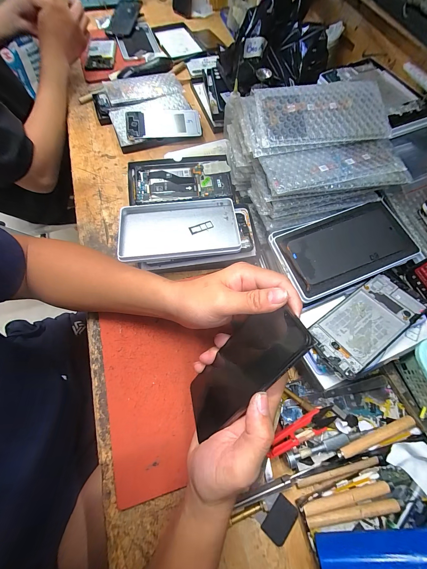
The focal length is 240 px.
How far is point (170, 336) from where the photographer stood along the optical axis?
13.32 inches

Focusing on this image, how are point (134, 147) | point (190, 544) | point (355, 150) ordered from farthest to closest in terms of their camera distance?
point (134, 147) > point (355, 150) > point (190, 544)

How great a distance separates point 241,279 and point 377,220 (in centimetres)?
24.8

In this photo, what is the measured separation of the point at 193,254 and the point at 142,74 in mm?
498

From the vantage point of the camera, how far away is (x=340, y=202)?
0.349 m

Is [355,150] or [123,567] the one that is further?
[355,150]

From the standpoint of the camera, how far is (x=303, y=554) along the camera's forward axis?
254 mm

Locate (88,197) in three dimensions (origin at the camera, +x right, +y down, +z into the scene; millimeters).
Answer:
(-229, -159, 435)

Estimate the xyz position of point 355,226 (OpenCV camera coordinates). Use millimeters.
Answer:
(205, -84, 343)

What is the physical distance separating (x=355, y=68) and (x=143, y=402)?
60.5 cm

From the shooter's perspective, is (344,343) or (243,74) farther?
(243,74)

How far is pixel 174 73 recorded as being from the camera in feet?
1.951

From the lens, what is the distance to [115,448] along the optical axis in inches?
11.25

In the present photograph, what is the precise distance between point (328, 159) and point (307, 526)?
43.1cm

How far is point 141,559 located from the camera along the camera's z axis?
0.813 feet

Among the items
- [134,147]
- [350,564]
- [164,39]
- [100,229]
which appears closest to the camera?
[350,564]

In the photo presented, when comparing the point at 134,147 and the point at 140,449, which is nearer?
the point at 140,449

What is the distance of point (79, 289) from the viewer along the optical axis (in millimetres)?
303

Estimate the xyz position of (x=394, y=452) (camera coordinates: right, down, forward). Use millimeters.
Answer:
(210, 196, 276)

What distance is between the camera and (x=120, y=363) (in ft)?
1.056

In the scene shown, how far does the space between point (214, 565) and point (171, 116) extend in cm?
67.3

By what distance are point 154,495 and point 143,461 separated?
0.035m

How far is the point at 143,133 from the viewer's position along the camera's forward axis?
1.614 ft
